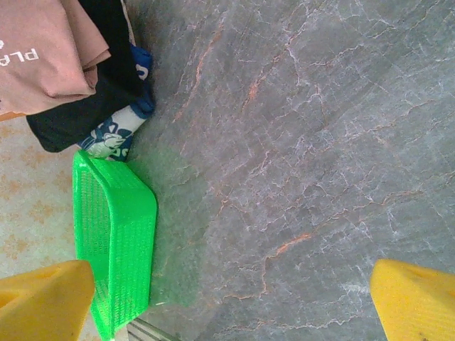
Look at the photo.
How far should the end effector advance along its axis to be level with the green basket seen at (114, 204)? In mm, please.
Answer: The gripper's remaining advance to be level with the green basket seen at (114, 204) is 306 millimetres.
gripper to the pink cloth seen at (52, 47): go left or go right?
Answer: For alignment with the pink cloth seen at (52, 47), the direction of travel is left.
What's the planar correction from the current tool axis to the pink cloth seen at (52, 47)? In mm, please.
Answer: To center the pink cloth seen at (52, 47) on the tool axis, the gripper moves 202 millimetres to the left and 59 millimetres up.
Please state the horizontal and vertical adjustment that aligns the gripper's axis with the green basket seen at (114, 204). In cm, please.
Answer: Aligning the claw with the green basket seen at (114, 204) in the end effector's frame takes 18.6 centimetres to the left and 17.5 centimetres down.
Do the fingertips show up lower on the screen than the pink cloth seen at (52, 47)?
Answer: Yes.
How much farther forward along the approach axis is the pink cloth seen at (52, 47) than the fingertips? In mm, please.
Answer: Along the gripper's pointing direction, the pink cloth seen at (52, 47) lies ahead of the fingertips by 272 millimetres.
